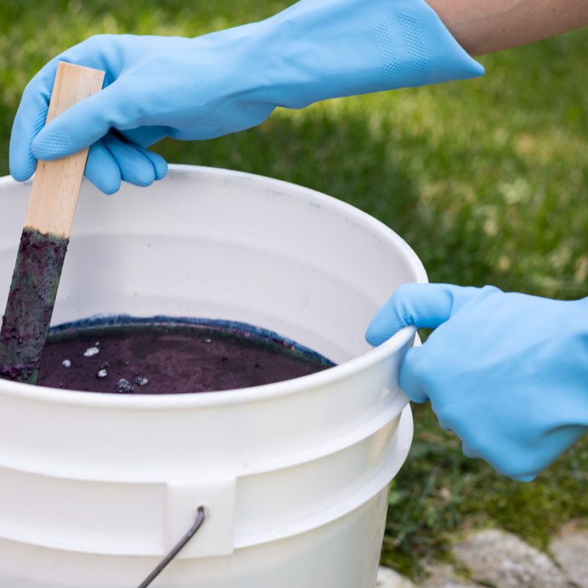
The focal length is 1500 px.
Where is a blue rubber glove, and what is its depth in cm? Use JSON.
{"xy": [236, 77], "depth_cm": 88.2}
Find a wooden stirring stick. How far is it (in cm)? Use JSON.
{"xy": [44, 241], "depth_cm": 84.9}
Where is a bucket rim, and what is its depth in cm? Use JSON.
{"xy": [105, 397], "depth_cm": 69.0}
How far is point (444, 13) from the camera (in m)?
0.898
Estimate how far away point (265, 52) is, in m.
0.882
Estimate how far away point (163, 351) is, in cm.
93.5
